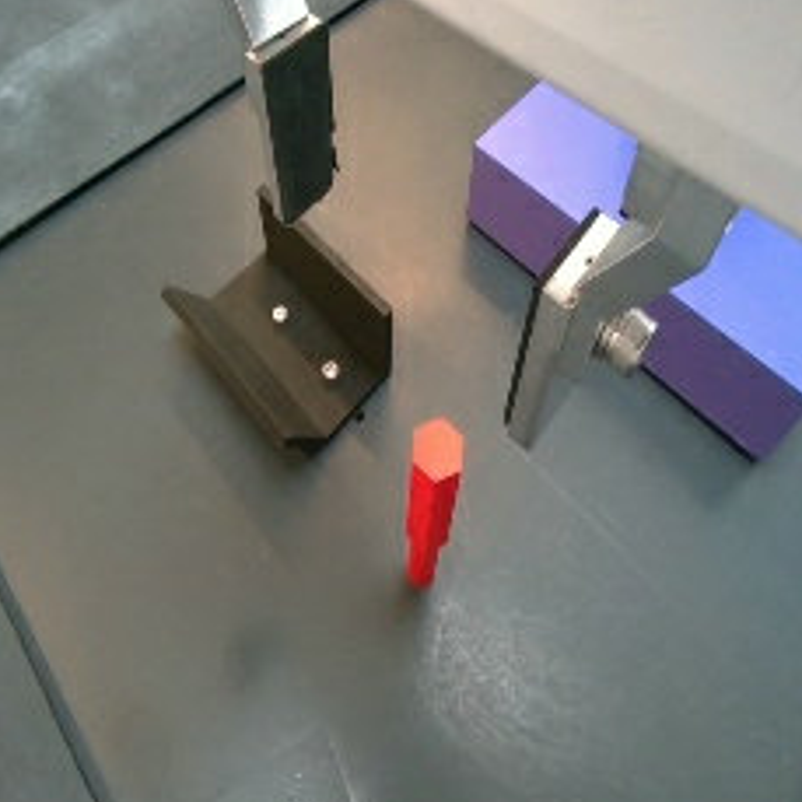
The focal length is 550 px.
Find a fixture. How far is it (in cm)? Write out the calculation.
Position in the image: (292, 344)
Edge pixels: (231, 276), (362, 403)
Size in pixels = sqrt((362 - 231)^2 + (403 - 276)^2) = 182 px
Real size ≈ 12.2 cm
Depth = focal length * real size / size in pixels = 550 * 12.2 / 182 = 36.9 cm
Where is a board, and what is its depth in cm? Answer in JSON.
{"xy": [562, 176], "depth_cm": 35.8}
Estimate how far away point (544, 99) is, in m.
0.393
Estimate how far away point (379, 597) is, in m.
0.297
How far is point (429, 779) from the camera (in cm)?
25.9
